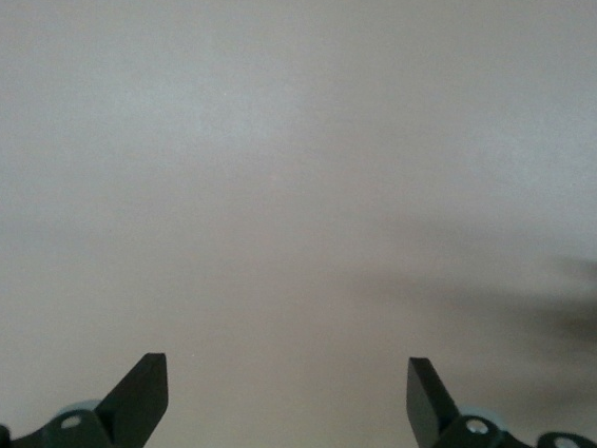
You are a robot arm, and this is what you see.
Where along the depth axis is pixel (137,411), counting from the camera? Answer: ~127 millimeters.
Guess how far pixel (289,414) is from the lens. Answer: ~645 millimeters.
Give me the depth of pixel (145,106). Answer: ~598 millimeters.
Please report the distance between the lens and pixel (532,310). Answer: ~591 millimeters.
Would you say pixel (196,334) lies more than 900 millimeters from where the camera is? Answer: Nope.
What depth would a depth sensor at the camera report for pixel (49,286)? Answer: ~647 millimeters.
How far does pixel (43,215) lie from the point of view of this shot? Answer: ~632 millimeters.
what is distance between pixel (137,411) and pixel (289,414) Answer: ~574 millimeters.
